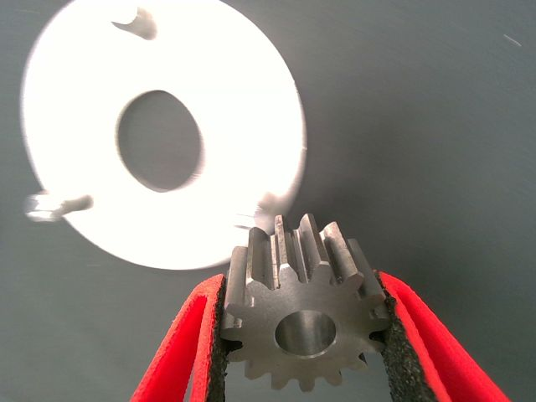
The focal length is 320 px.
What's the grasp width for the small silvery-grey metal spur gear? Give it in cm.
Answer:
Around 3.9 cm.
